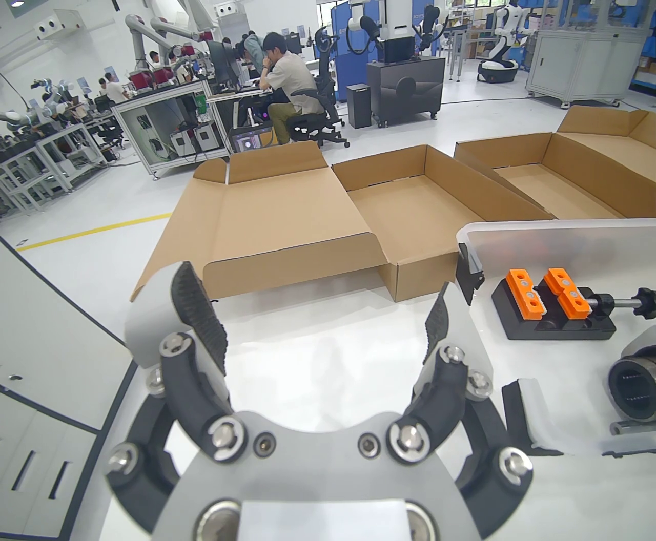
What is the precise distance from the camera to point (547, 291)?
245mm

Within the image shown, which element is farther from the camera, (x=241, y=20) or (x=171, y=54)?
(x=241, y=20)

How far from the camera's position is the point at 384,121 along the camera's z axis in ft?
10.210

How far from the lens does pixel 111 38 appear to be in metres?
4.171

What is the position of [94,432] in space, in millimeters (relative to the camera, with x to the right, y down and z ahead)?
(-822, 588, 833)

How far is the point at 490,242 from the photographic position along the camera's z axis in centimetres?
25.1

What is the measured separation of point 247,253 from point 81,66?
7208 mm

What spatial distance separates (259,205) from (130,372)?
1127 mm

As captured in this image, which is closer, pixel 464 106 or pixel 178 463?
pixel 178 463

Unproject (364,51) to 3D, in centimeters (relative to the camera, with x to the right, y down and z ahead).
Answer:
(59.8, -279.3, 297.2)

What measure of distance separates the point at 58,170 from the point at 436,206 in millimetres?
4791

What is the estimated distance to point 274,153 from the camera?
460 millimetres

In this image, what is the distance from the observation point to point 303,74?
2357mm

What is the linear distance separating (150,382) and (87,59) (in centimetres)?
735.7

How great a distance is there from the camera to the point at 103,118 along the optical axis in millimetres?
4237

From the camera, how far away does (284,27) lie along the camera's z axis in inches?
178.44

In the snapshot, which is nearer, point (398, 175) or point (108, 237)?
point (398, 175)
